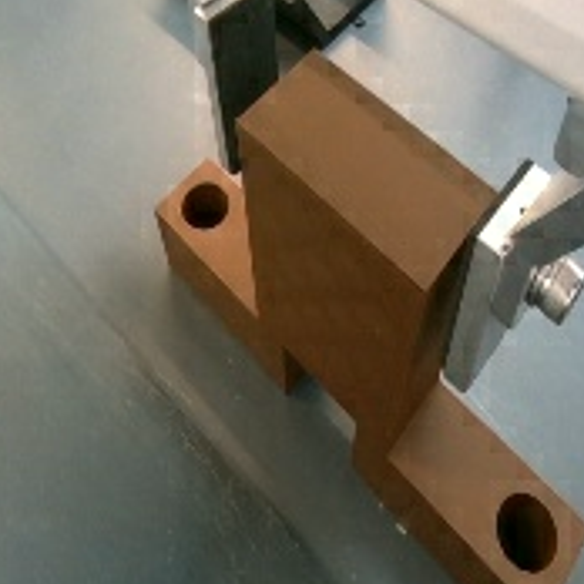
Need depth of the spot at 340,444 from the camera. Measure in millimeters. 203mm or so.
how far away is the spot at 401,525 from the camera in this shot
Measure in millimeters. Its depth is about 187mm.
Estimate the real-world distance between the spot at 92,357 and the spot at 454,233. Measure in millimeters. About 138mm, straight-line.
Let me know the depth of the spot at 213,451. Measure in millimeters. I'd estimate 197mm.
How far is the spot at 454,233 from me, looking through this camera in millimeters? I'd say 119mm.
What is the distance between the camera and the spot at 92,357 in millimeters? It's roughly 196mm from the lens.
